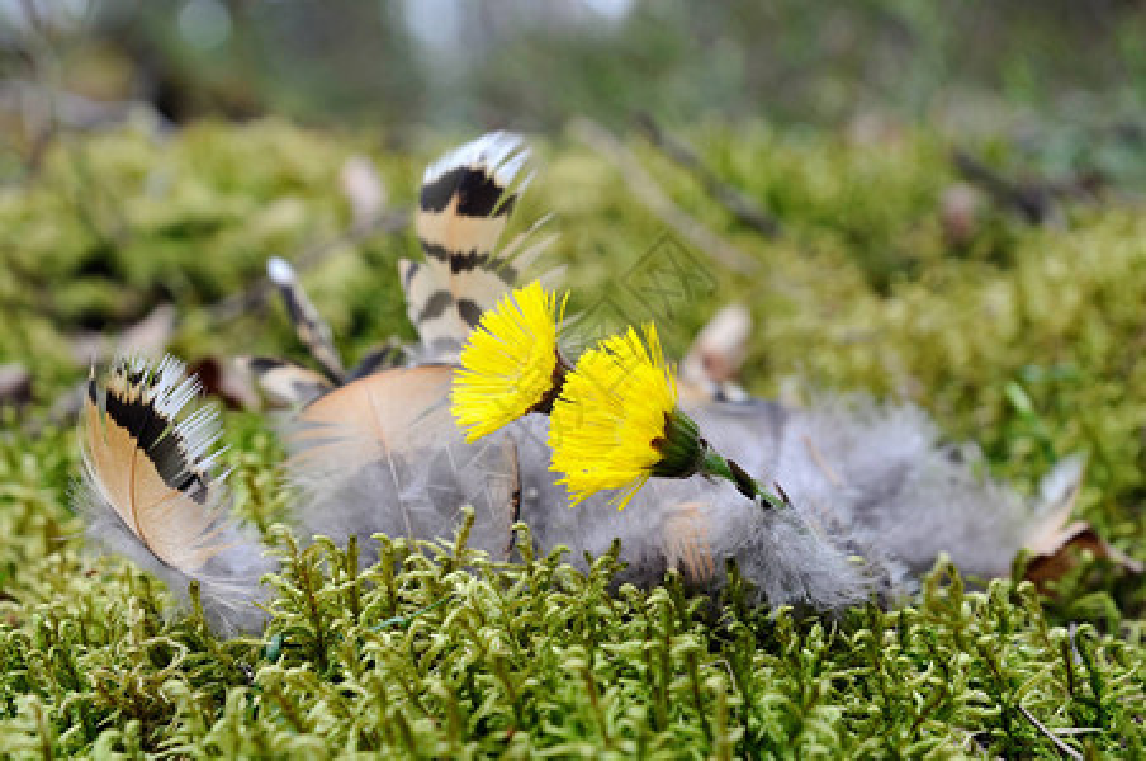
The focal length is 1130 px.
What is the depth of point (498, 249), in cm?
17.9
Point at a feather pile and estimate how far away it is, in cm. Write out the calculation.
Location: (508, 475)
Endpoints: (90, 407), (1071, 506)
Span in pixels = sqrt((1071 - 90)^2 + (506 - 407)^2) = 986 px
True span: about 15.3 cm
Distance from the camera = focal length * true span / span in pixels = 1130 * 15.3 / 986 = 17.5 cm
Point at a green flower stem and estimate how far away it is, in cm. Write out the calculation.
Location: (739, 480)
Endpoints: (706, 455), (782, 508)
Span in pixels = sqrt((782 - 706)^2 + (508 - 455)^2) = 93 px
True span: about 1.2 cm
Distance from the camera = focal length * true span / span in pixels = 1130 * 1.2 / 93 = 14.6 cm
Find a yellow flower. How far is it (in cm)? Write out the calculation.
Location: (622, 419)
Endpoints: (619, 508), (647, 325)
Span in pixels = sqrt((647 - 619)^2 + (508 - 325)^2) = 185 px
True span: about 2.4 cm
Distance from the camera = focal length * true span / span in pixels = 1130 * 2.4 / 185 = 14.7 cm
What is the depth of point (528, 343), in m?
0.150
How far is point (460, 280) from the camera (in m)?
0.180
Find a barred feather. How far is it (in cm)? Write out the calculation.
Location: (166, 488)
Endpoints: (110, 371), (234, 630)
Span in pixels = sqrt((234 - 110)^2 + (630 - 371)^2) = 287 px
True span: about 4.0 cm
Distance from the camera = focal length * true span / span in pixels = 1130 * 4.0 / 287 = 15.7 cm
